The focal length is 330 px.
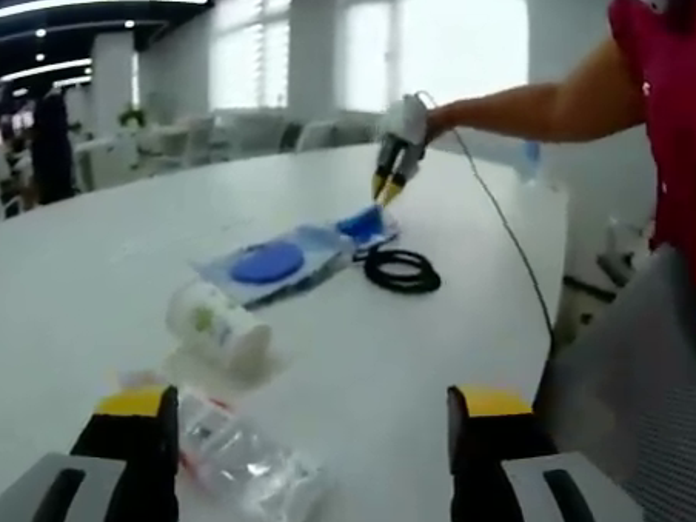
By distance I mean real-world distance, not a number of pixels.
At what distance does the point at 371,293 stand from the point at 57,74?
674.8cm

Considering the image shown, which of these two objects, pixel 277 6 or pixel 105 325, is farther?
pixel 277 6

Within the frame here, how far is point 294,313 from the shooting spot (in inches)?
14.59

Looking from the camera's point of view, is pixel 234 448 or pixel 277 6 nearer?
pixel 234 448

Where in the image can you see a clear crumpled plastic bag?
[251,464]

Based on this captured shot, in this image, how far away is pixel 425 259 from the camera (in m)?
0.483

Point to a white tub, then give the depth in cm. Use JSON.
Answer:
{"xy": [217, 324], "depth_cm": 25.8}

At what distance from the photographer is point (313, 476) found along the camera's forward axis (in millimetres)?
186

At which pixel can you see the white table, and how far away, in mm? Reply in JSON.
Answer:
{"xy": [51, 307], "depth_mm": 302}

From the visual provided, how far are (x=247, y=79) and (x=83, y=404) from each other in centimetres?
406.6

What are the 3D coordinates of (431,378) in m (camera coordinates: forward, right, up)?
(0.293, 0.082, -0.111)

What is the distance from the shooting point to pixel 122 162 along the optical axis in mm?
2350

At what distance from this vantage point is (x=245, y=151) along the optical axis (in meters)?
2.697

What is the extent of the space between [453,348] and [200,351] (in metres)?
0.253

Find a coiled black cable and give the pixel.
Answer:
(402,270)

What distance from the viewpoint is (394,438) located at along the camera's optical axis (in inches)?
9.06

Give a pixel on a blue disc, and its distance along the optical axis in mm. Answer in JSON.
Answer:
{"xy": [267, 265], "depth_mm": 433}

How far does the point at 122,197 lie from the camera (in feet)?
2.436

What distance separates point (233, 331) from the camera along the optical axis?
256mm

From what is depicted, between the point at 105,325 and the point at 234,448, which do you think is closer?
the point at 234,448

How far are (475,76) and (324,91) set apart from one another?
4.758 ft

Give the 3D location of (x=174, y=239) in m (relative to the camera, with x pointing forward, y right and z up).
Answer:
(0.522, -0.306, 0.037)
